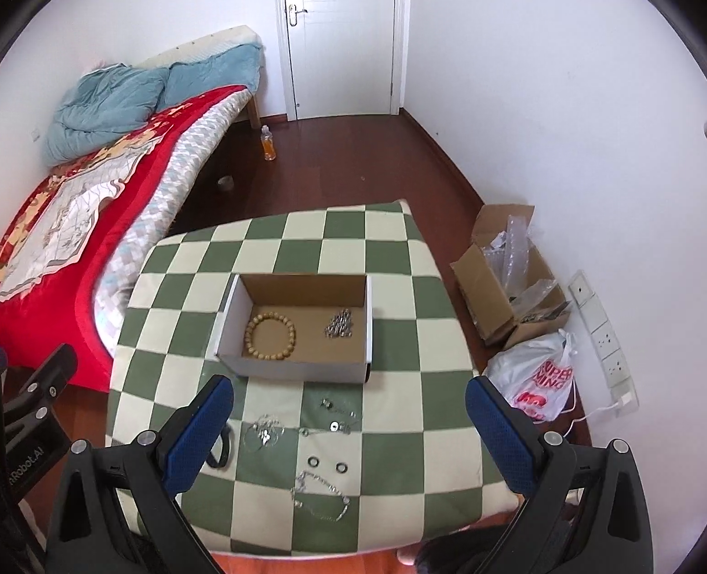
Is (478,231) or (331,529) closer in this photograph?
(331,529)

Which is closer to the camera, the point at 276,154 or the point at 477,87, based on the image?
the point at 477,87

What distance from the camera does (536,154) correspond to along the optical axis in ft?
2.50

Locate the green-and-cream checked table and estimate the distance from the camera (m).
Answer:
[397,352], 0.375 m

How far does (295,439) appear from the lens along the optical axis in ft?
0.99

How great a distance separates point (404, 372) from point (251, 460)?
0.23 m

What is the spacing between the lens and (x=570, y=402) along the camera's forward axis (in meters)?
0.64

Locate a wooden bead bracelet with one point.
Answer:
[269,336]

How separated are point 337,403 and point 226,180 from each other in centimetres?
147.9

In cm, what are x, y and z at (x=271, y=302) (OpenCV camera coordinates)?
(-12.4, 2.4, 41.1)

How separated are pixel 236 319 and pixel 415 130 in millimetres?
2091

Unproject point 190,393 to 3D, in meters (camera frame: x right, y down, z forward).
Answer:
(-0.231, 0.150, 0.329)

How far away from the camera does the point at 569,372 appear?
0.55 metres

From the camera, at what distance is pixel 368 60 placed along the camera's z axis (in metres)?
1.69

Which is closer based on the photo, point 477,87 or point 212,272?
point 212,272

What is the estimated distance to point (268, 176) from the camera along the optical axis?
148.1 centimetres

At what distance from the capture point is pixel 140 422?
0.29 metres

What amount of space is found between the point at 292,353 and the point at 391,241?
266 millimetres

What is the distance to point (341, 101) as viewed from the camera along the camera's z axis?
1984mm
